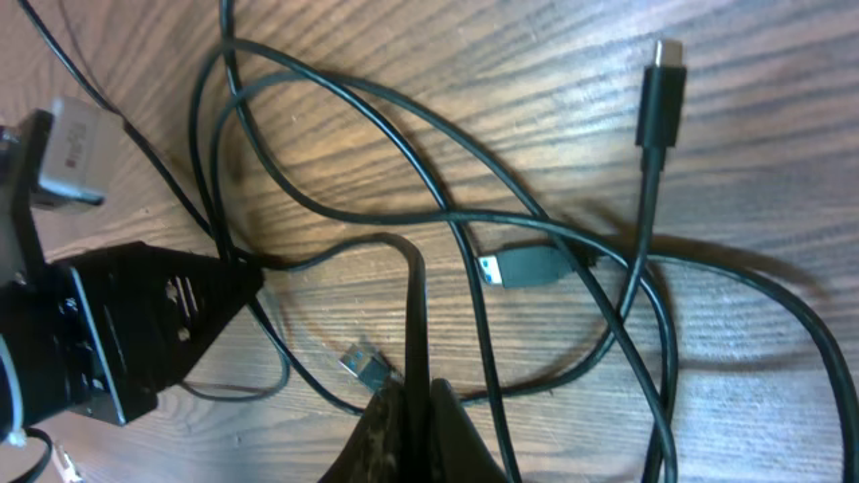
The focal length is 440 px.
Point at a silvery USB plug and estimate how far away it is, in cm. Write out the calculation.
Pixel: (360, 361)
Edges: (358, 380), (382, 356)
Size in pixels = √((382 − 358)² + (380 − 356)²) = 34 px
Real size ≈ 1.9 cm
Depth = focal length × real size ÷ size in pixels = 440 × 1.9 ÷ 34 = 24.6 cm
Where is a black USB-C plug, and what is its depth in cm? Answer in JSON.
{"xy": [661, 94], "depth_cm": 12.4}
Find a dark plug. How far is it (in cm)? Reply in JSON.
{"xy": [524, 266], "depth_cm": 16.7}
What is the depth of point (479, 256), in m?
0.178
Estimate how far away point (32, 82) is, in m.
0.326
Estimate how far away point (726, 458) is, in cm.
15.8
